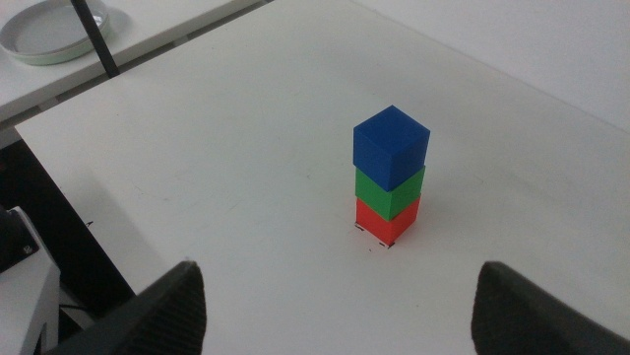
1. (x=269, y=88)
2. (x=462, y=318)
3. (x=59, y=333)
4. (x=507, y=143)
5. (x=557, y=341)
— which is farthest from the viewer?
(x=269, y=88)

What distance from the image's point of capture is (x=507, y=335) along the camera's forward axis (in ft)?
0.329

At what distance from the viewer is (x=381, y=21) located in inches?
31.93

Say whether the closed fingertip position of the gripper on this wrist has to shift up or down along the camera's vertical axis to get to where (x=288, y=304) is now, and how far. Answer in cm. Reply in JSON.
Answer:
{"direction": "down", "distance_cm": 9.5}

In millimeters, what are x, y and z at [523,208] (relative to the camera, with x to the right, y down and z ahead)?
(254, 34, 528)

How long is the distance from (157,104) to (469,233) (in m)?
0.475

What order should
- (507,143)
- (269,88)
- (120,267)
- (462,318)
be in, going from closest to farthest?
(462,318), (120,267), (507,143), (269,88)

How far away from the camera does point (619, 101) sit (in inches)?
22.39

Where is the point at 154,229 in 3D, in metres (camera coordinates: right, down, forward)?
(-0.181, 0.058, 0.523)

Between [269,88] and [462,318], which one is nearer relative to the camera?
[462,318]

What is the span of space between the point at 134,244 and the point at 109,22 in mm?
512

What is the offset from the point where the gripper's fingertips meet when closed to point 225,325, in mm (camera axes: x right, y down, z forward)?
(-89, 113, 324)

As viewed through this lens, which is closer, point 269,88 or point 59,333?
point 59,333

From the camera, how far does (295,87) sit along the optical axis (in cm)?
68.9

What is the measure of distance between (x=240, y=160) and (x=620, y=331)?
1.503 ft

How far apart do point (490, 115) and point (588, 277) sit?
10.25 inches

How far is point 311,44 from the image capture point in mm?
767

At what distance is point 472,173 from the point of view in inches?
22.31

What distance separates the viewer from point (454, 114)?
64.1 centimetres

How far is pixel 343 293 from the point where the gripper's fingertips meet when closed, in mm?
354

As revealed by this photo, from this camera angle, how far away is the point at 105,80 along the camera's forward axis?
768mm

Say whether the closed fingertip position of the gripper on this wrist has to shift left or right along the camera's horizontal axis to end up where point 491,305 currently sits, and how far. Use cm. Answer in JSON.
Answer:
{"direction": "right", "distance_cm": 3.7}

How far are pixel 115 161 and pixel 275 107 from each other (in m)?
0.232

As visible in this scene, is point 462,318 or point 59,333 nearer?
point 462,318

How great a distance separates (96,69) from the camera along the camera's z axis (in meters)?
0.754

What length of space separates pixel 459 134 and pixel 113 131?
0.486 m

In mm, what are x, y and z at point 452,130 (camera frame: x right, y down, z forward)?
(200, -68, 619)
